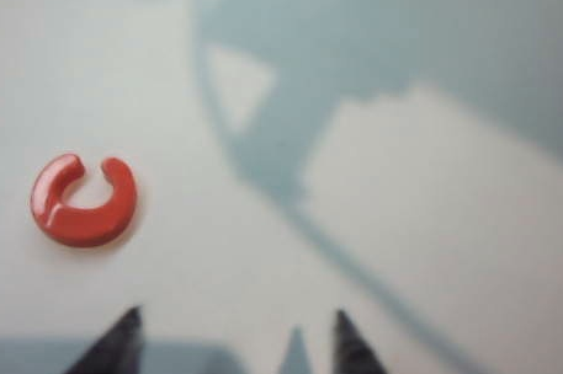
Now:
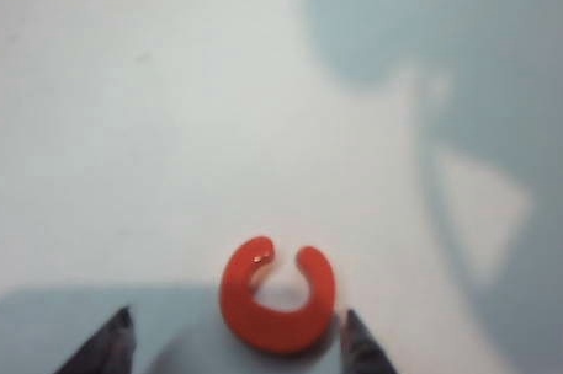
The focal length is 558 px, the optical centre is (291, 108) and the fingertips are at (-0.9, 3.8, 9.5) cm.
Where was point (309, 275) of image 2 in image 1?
[112, 179]
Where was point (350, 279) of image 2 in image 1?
[152, 190]
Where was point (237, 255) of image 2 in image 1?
[46, 170]
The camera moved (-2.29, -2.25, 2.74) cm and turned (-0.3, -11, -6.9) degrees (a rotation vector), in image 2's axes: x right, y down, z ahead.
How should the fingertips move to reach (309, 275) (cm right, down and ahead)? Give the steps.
In image 1: (112, 179)
Lens distortion: small
Without the rotation = (112, 179) rotated by (0.3, 11, 6.9) degrees = (218, 158)
Disparity in y = 158 - 275 = -117 px
Pixels from centre = 158 - 108 = 50 px
Depth = (focal length * move down - pixels from centre * move ahead) / disparity = (558 * (-2.25) - 50 * 2.74) / (-117) = (-1255.5 - 137) / (-117) = -1392.5 / (-117) = 11.9 cm
Right of the camera = (x - centre x) * depth / focal length = (309 - 291) * 11.9 / 558 = 0.4 cm
Down from the camera = (y - centre y) * depth / focal length = (275 - 108) * 11.9 / 558 = 3.6 cm
From the fingertips = (right, down, depth) - fingertips = (0.4, 3.6, 11.9) - (-0.9, 3.8, 9.5) = (1.3, -0.2, 2.4) cm
Between the fingers? no
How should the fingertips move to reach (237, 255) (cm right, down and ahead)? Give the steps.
In image 1: (46, 170)
Lens distortion: small
Without the rotation = (46, 170) rotated by (0.3, 11, 6.9) degrees = (160, 141)
Disparity in y = 141 - 255 = -114 px
Pixels from centre = 141 - 108 = 33 px
Depth = (focal length * move down - pixels from centre * move ahead) / disparity = (558 * (-2.25) - 33 * 2.74) / (-114) = (-1255.5 - 90.42) / (-114) = -1345.92 / (-114) = 11.8 cm
Right of the camera = (x - centre x) * depth / focal length = (237 - 291) * 11.8 / 558 = -1.1 cm
Down from the camera = (y - centre y) * depth / focal length = (255 - 108) * 11.8 / 558 = 3.1 cm
From the fingertips = (right, down, depth) - fingertips = (-1.1, 3.1, 11.8) - (-0.9, 3.8, 9.5) = (-0.2, -0.7, 2.3) cm
Between the fingers? no
